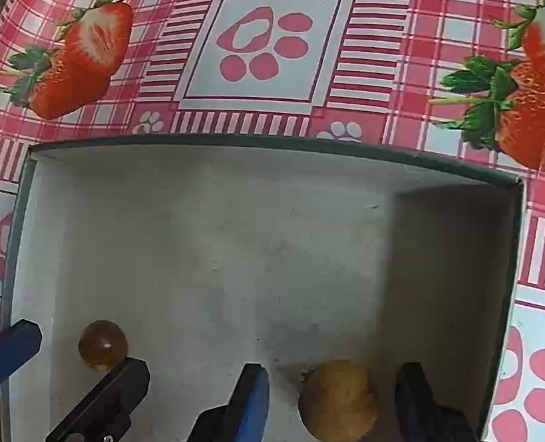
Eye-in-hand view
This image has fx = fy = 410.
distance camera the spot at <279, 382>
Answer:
I'd estimate 0.143 m.
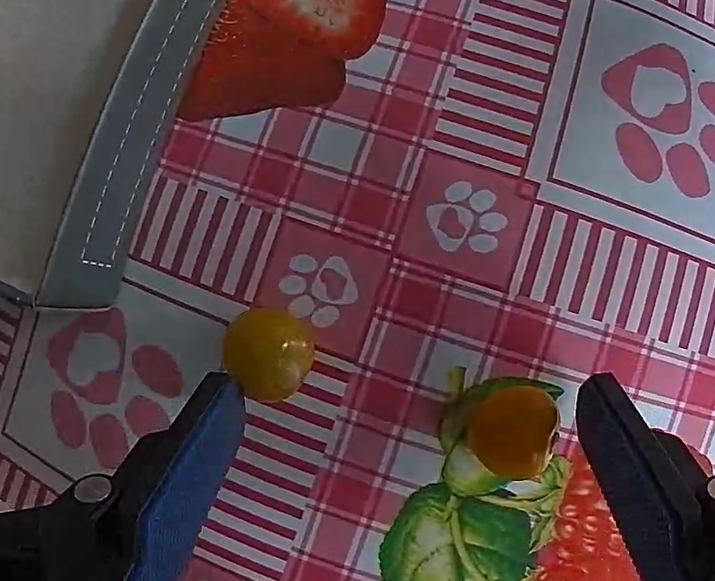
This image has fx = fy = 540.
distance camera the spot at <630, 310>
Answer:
I'd estimate 0.125 m.
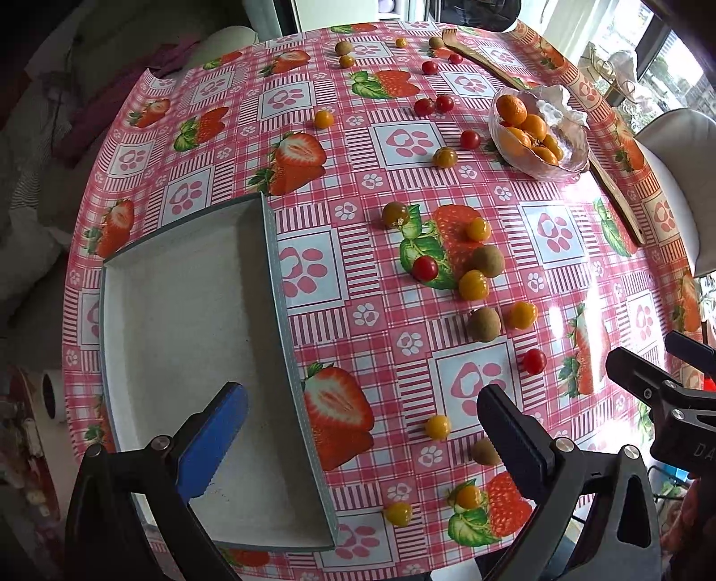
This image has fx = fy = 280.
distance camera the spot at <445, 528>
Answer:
I'd estimate 0.176 m.
